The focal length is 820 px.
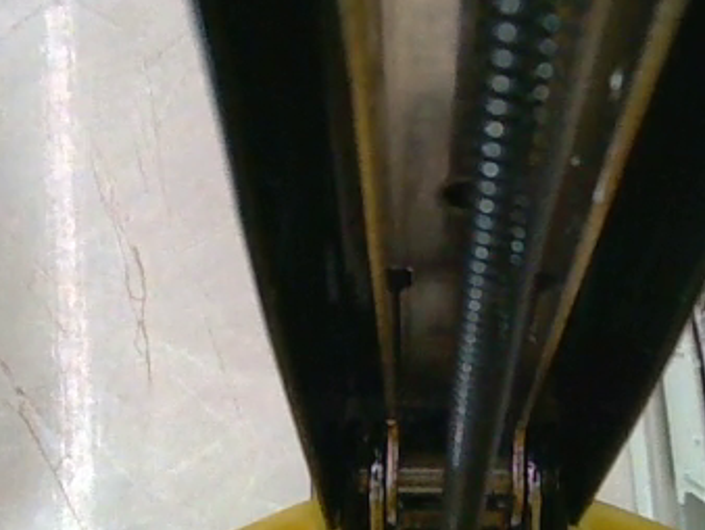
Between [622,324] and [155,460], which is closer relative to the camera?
[622,324]

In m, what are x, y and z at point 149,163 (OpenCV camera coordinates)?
(-0.048, -0.024, 0.200)

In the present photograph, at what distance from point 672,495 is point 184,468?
11.4cm

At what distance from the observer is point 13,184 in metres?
0.202

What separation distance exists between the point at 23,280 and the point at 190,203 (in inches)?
1.72

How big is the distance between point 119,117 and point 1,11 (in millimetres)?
40

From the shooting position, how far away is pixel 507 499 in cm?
7.7

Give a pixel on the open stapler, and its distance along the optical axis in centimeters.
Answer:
[489, 51], 4.8 centimeters

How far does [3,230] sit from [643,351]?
0.175 metres

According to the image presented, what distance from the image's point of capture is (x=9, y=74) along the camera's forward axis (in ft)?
0.668

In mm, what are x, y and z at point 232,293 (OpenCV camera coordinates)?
(-28, 7, 197)

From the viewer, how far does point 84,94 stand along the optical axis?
202 millimetres

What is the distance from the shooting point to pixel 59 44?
0.203m

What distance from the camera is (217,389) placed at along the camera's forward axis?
0.196 metres

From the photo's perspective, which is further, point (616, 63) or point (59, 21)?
point (59, 21)

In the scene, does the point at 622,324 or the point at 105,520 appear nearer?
the point at 622,324

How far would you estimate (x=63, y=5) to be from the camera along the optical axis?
0.203 m

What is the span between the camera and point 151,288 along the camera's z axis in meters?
0.198
